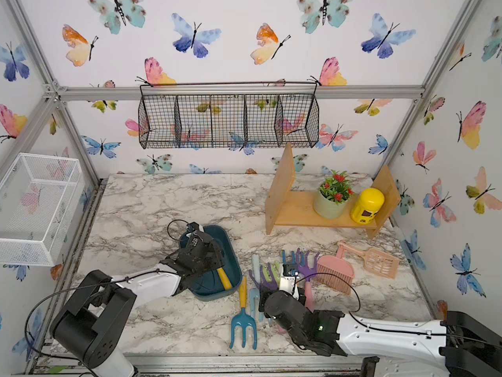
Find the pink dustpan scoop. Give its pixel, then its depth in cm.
(387, 265), 98.2 cm
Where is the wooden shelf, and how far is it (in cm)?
(285, 207), 104.7 cm
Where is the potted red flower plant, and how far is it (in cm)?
(333, 194), 92.1 cm
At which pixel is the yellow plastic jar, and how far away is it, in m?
(371, 200), 0.923 m
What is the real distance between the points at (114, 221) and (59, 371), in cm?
49.4
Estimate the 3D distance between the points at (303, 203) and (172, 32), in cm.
67.7
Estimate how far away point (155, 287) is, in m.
0.577
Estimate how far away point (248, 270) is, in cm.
96.9
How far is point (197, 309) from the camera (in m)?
0.894
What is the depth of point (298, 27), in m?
0.837
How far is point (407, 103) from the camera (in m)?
0.999
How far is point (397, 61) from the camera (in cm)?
89.5
